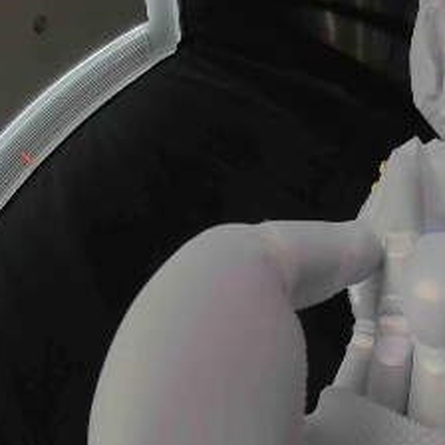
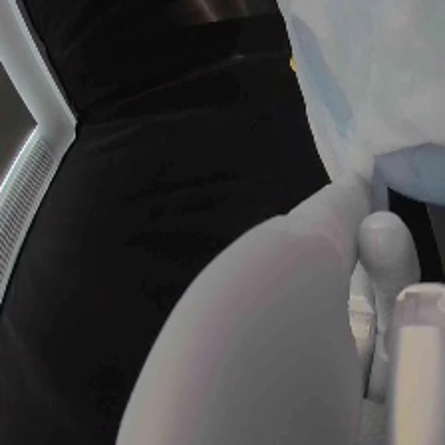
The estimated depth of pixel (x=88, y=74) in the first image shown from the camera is 1.32 m.
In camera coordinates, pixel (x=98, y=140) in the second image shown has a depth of 1.39 m.
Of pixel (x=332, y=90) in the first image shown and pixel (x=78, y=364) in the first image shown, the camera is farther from pixel (x=332, y=90) in the first image shown.
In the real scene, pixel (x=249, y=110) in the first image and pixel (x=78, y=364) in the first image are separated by 1.06 m, point to point.
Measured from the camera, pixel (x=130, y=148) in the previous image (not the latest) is 1.23 m away.
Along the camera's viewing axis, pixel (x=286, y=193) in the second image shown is 0.78 m out.
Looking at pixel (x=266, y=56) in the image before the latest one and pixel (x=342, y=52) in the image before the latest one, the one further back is pixel (x=266, y=56) in the image before the latest one.
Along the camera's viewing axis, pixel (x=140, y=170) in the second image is 1.11 m out.
